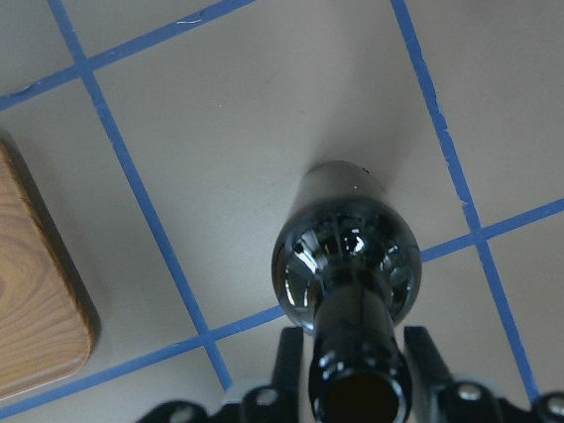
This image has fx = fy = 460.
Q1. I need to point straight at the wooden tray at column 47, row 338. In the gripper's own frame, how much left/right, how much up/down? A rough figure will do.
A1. Left: 24 cm; down: 10 cm

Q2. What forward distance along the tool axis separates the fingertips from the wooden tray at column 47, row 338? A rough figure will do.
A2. About 22 cm

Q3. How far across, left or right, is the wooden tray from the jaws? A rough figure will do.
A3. Left: 24 cm

